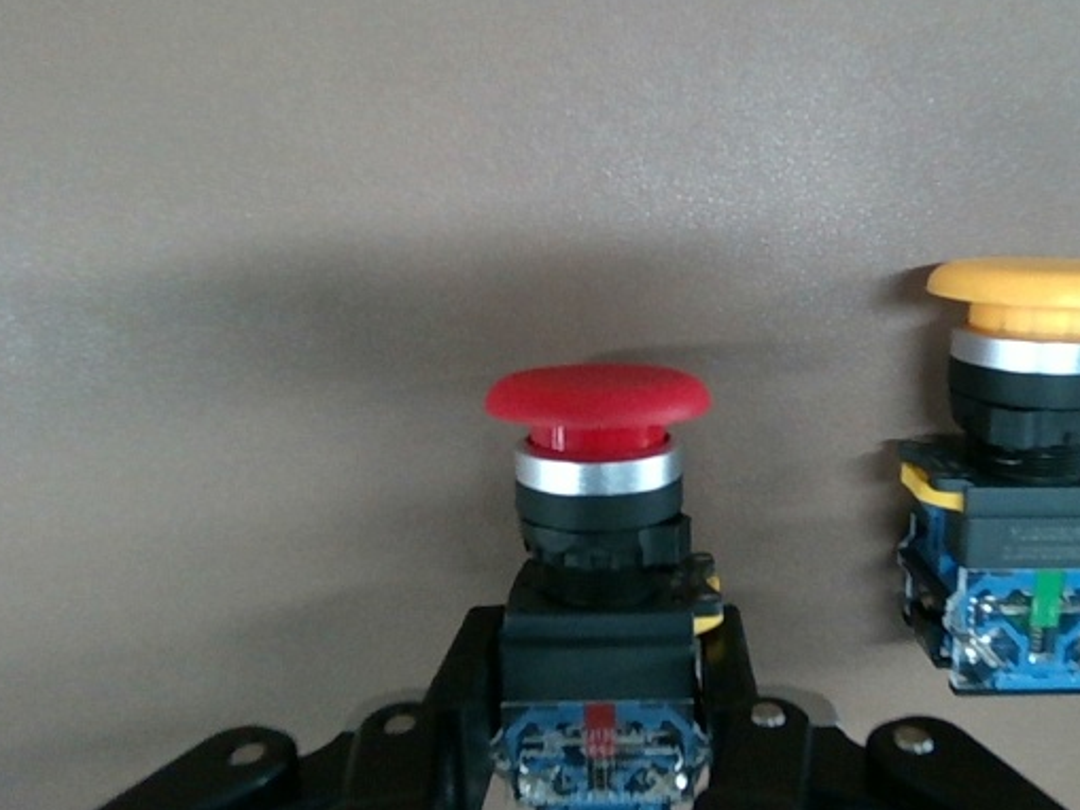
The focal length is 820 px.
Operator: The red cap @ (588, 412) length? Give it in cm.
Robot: 3.6 cm
